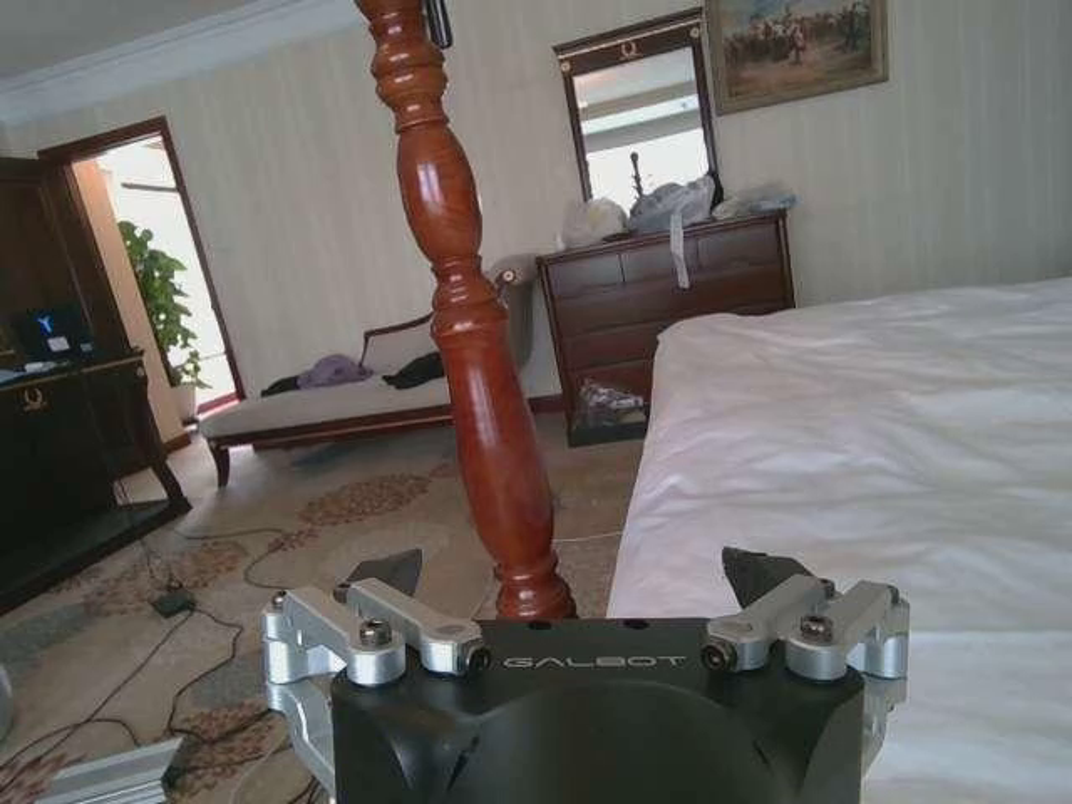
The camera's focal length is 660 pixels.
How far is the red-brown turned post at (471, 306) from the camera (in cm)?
70.1
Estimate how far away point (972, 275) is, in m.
3.314
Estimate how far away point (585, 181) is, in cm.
347.7
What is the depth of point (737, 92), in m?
3.289
